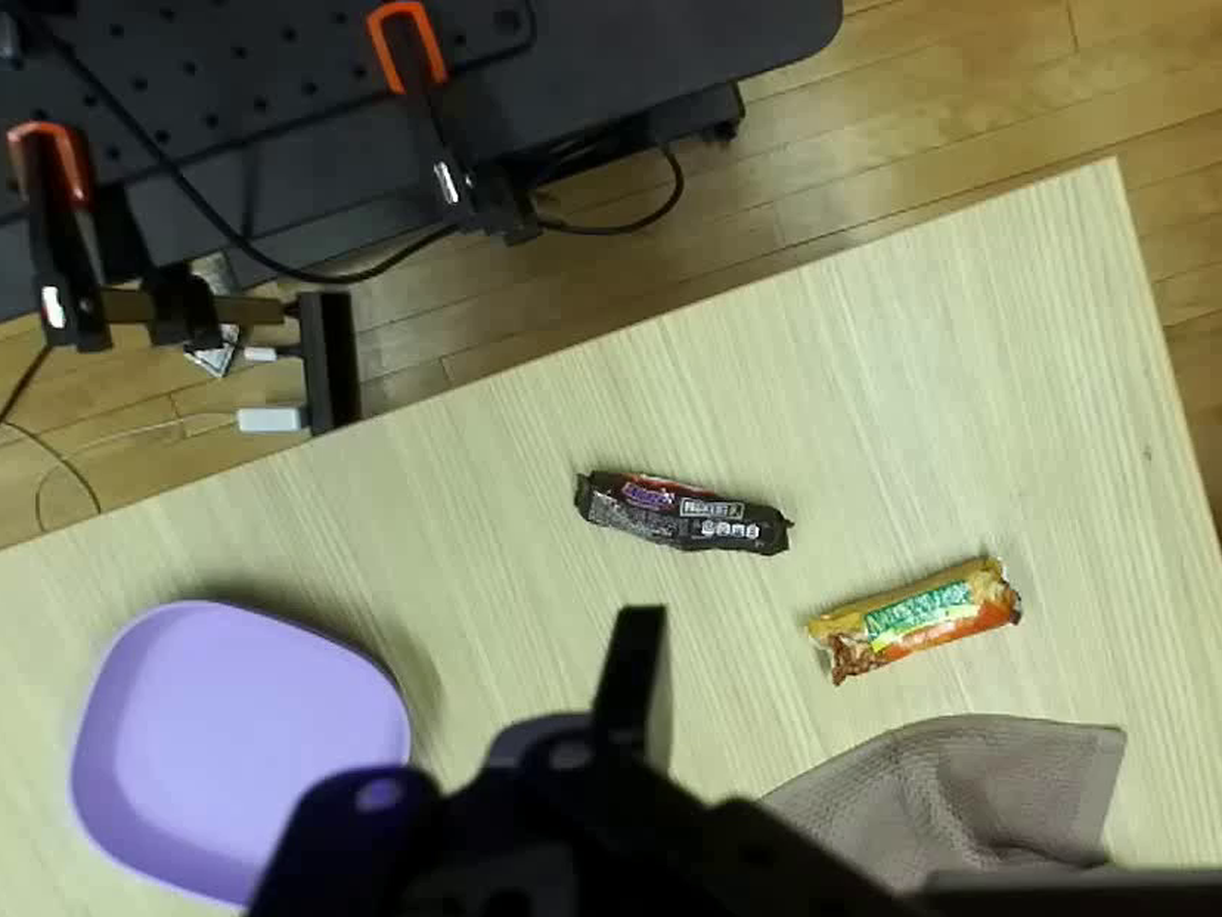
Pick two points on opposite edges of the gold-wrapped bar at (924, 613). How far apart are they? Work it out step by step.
Actual size ≈ 12.3 cm
Edges: (819, 650), (1011, 583)
Apparent size = sqrt((1011 - 819)^2 + (650 - 583)^2) = 203 px
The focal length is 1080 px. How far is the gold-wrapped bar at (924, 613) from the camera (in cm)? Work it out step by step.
Distance from the camera = focal length * actual size / apparent size = 1080 * 12.3 / 203 = 65.4 cm
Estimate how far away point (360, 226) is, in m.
0.60
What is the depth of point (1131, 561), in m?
0.67
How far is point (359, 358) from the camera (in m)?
1.36
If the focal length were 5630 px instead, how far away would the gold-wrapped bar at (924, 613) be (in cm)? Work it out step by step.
Distance from the camera = focal length * actual size / apparent size = 5630 * 12.3 / 203 = 341.1 cm
